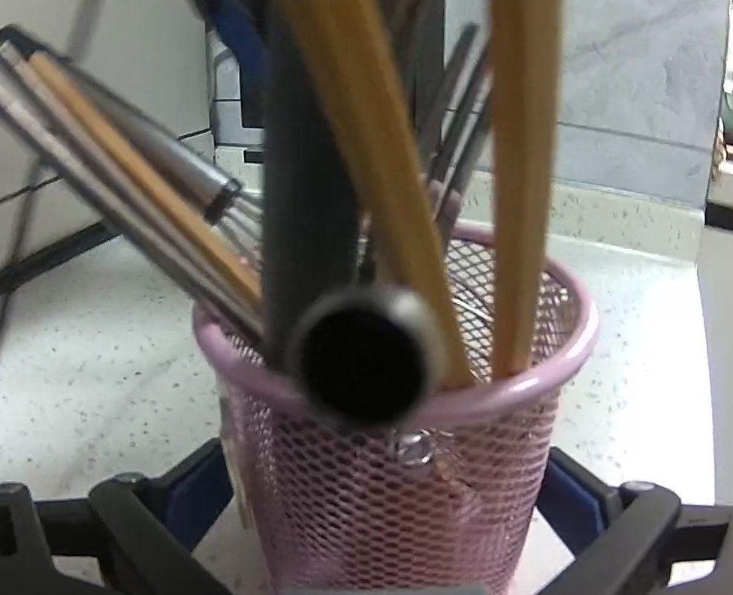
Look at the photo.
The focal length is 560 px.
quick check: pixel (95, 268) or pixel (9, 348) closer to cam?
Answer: Between pixel (95, 268) and pixel (9, 348), the one closer to the camera is pixel (9, 348).
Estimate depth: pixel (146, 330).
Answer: Pixel (146, 330) sits 28.4 centimeters from the camera.
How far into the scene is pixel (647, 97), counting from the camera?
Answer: Relative to the camera, pixel (647, 97) sits at a depth of 28.5 centimeters.
